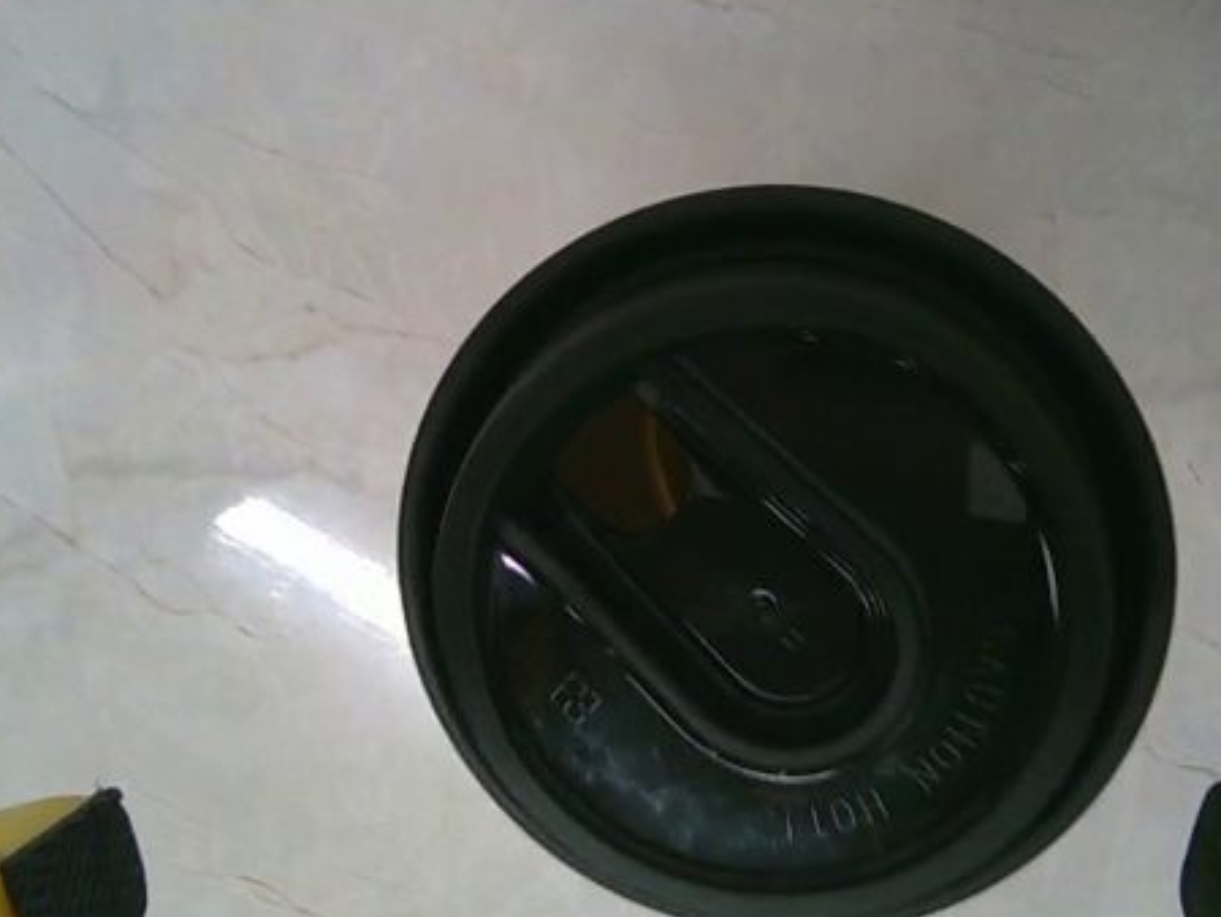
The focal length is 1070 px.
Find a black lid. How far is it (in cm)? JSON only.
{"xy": [785, 552], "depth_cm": 11.1}
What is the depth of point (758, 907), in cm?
11.5
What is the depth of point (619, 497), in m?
0.11
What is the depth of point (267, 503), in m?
0.25
